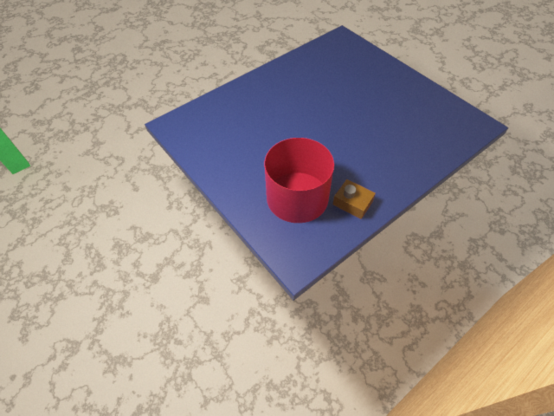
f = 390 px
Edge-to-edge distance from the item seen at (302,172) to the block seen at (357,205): 1.2 cm
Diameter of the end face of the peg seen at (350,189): 2.6 cm
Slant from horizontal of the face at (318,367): 0 degrees
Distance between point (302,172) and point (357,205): 18.0 cm
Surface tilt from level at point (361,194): 0 degrees
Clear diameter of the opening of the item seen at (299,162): 15.3 cm
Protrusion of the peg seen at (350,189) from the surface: 2.0 cm
